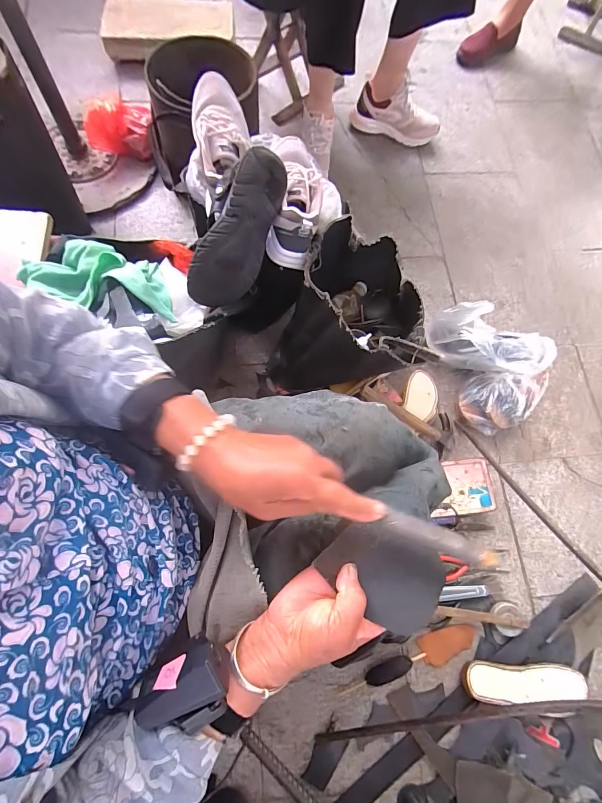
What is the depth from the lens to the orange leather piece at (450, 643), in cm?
70.8
